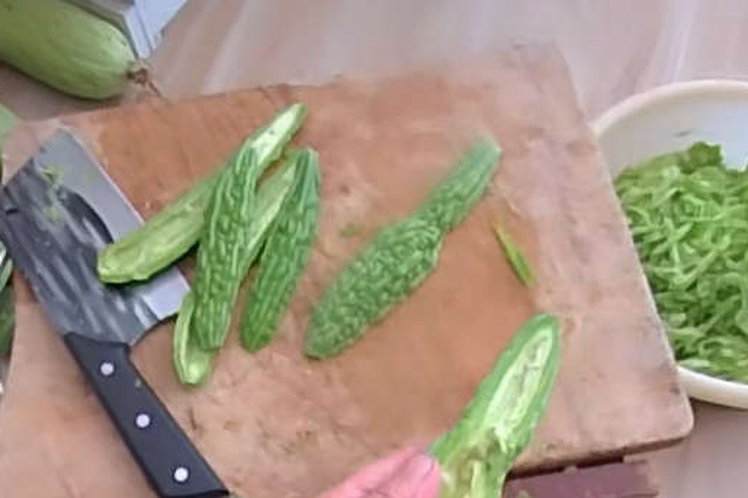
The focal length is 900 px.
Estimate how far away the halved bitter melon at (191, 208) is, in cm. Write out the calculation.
Opposite edges: (98, 273), (306, 112)
Physical size: about 16.9 cm
Size in pixels = sqrt((306 - 98)^2 + (273 - 112)^2) = 263 px
Depth = focal length * physical size / size in pixels = 900 * 16.9 / 263 = 57.8 cm
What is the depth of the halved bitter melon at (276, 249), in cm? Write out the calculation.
Opposite edges: (318, 158), (241, 345)
Physical size: about 12.7 cm
Size in pixels = sqrt((318 - 241)^2 + (345 - 158)^2) = 202 px
Depth = focal length * physical size / size in pixels = 900 * 12.7 / 202 = 56.6 cm
